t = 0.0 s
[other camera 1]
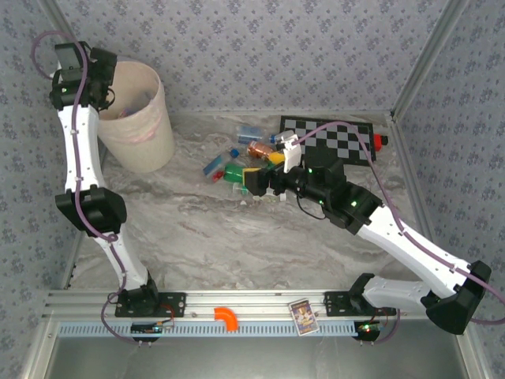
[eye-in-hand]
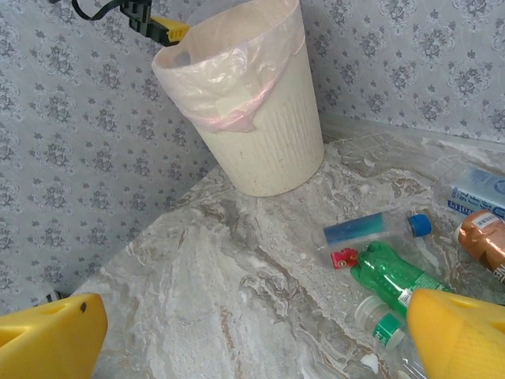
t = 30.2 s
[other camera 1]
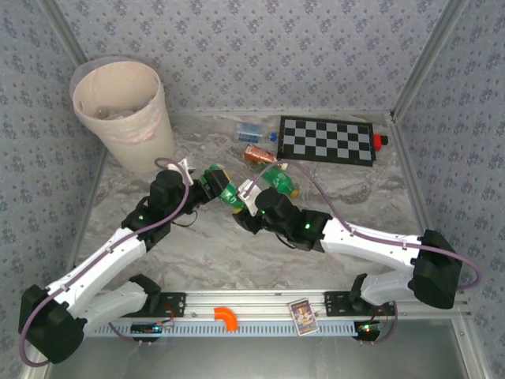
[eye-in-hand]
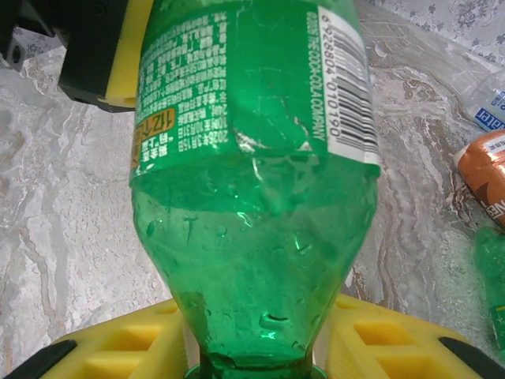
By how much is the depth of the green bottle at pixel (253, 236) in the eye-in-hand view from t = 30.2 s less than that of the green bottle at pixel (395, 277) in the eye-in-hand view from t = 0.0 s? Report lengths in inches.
12.0
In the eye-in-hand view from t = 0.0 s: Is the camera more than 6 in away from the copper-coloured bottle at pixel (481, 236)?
Yes.
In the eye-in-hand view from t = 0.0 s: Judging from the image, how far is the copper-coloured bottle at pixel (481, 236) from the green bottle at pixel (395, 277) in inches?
4.5
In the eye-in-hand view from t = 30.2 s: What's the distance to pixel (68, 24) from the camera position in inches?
4.3
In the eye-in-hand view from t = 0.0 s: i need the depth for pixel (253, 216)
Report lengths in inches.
24.0
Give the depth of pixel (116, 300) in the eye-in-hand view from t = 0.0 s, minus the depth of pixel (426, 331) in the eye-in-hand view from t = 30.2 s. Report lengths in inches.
20.3
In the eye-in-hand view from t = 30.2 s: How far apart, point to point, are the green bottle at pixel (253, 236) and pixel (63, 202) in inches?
13.2
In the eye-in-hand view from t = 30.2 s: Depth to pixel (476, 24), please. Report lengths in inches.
18.8
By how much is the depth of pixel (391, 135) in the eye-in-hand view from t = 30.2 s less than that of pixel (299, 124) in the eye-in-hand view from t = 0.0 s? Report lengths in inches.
6.4
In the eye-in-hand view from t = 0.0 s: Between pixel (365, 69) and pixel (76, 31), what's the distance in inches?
22.0
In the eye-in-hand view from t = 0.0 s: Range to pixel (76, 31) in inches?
21.7
